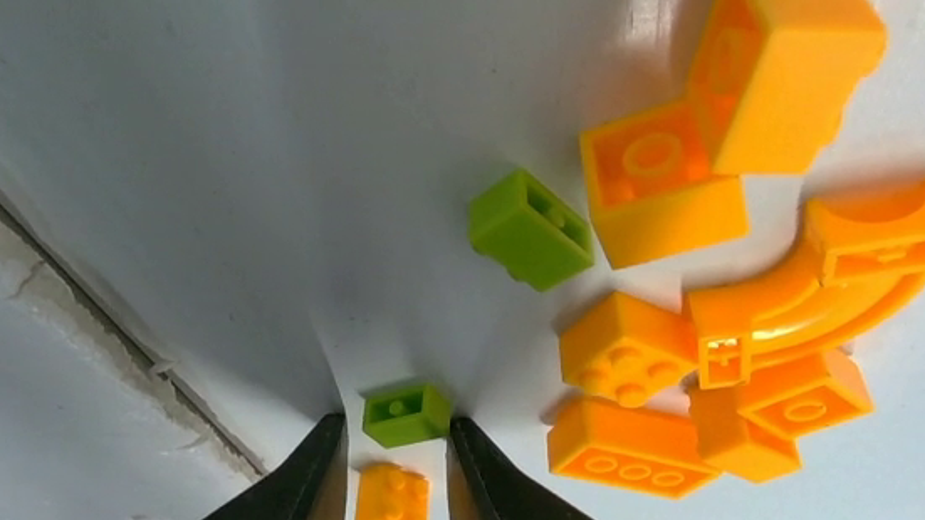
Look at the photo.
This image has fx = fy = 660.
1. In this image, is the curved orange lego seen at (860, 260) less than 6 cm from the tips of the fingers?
No.
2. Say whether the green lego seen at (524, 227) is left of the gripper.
No.
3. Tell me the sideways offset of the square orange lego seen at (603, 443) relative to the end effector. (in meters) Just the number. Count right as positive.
0.041
